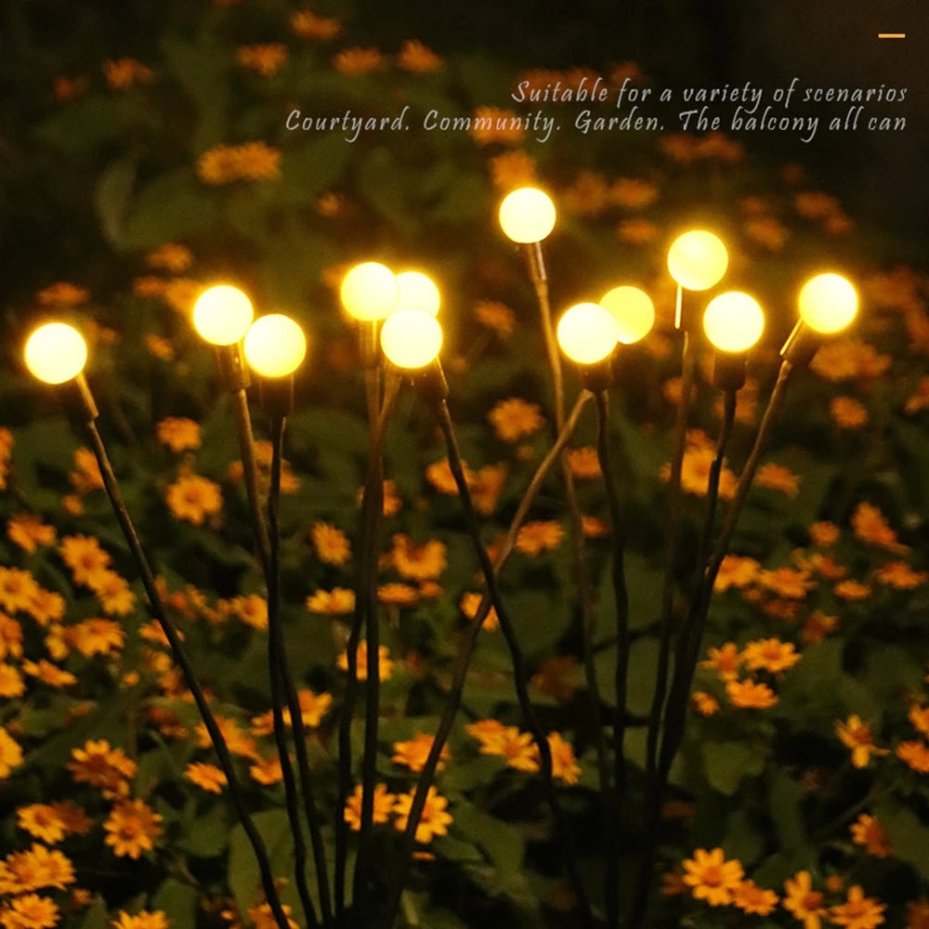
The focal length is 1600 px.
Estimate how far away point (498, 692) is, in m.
1.096
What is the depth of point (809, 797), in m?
1.074
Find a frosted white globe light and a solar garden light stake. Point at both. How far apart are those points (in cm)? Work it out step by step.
Frosted white globe light: at (587, 333), depth ≈ 76.4 cm
Solar garden light stake: at (690, 274), depth ≈ 81.0 cm
Gap in the image plane ≈ 6.5 cm
Depth gap = 81.0 - 76.4 = 4.6 cm
Total distance = sqrt(gap in the image plane^2 + depth gap^2) = sqrt(6.5^2 + 4.6^2) = 8.0 cm
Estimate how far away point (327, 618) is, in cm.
114.9
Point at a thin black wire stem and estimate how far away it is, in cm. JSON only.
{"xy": [371, 640], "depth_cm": 79.9}
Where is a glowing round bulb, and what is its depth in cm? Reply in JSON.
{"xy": [275, 346], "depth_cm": 74.6}
